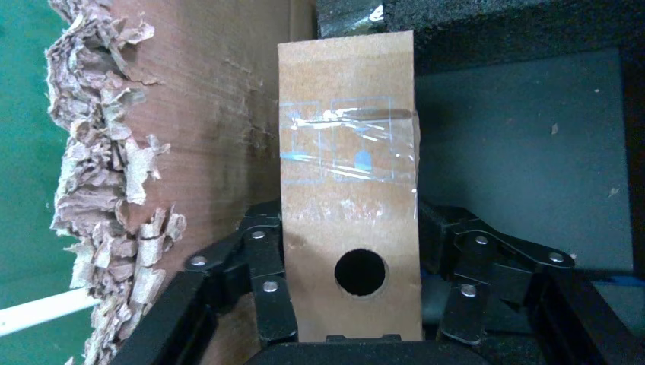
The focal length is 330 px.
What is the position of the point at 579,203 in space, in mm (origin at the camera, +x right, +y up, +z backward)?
(179, -12, -230)

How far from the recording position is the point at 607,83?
0.219 meters

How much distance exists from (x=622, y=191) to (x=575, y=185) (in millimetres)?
27

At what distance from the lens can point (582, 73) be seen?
8.77 inches

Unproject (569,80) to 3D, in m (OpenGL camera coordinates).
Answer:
(0.169, 0.073, -0.225)

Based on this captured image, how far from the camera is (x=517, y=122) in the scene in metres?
0.237

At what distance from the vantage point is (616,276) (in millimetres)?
223

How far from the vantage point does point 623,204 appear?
0.221 m

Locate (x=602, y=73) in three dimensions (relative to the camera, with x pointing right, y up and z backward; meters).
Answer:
(0.187, 0.076, -0.220)

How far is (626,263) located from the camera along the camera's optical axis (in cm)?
22.1

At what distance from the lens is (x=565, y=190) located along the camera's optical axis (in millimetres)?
232

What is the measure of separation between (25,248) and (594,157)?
0.607 meters

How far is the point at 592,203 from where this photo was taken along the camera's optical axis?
8.94 inches

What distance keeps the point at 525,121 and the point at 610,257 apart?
0.357 feet

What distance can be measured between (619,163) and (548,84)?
7.1 cm

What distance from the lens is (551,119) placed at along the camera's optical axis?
0.756 ft

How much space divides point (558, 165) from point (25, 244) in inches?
23.00
